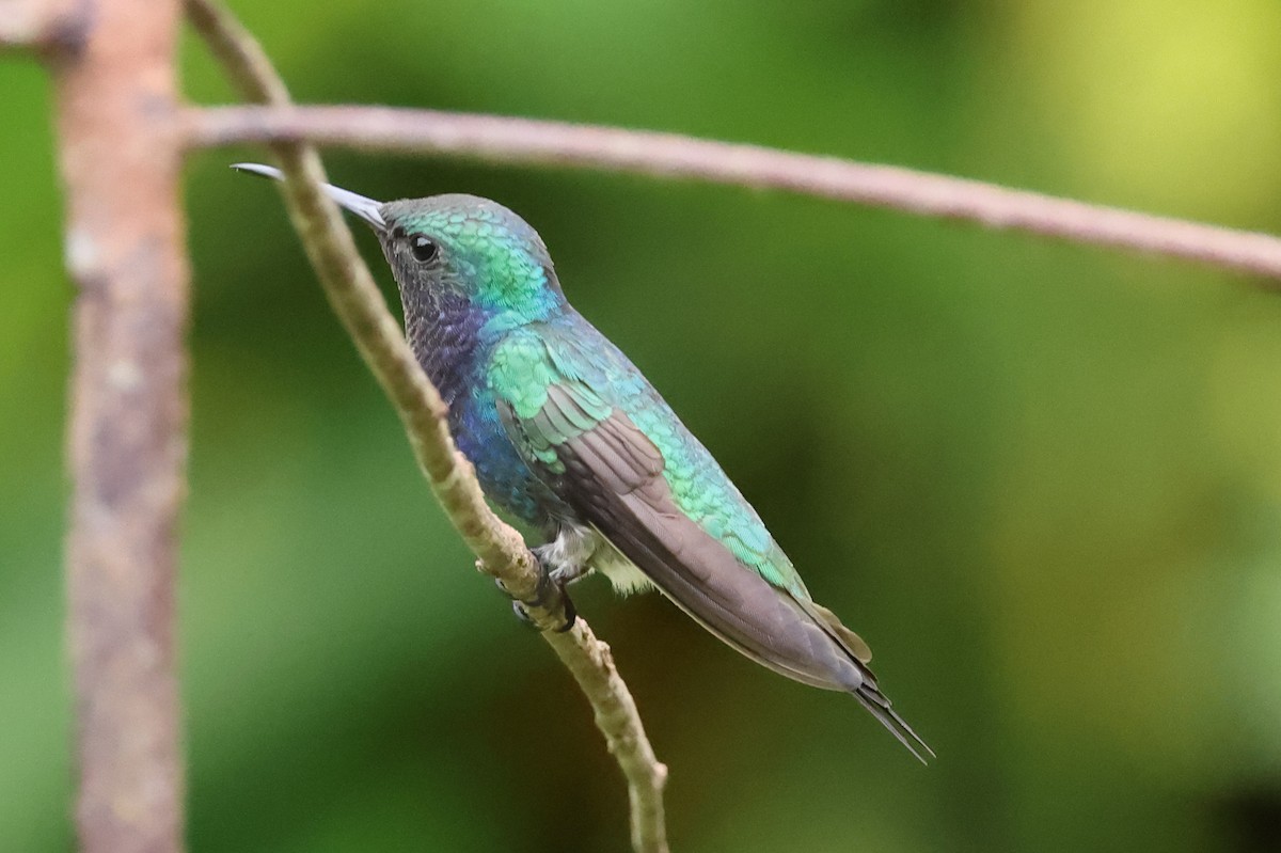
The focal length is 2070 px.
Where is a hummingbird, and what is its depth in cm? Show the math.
Pixel: (597, 444)
Edge pixels: (249, 162), (920, 757)
Span in pixels = sqrt((920 - 249)^2 + (757 - 162)^2) = 897 px
Real span: about 9.8 cm
Distance = focal length * real span / span in pixels = 2070 * 9.8 / 897 = 22.6 cm
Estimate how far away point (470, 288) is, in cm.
22.8
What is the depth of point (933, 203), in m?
0.117
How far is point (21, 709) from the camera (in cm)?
29.4
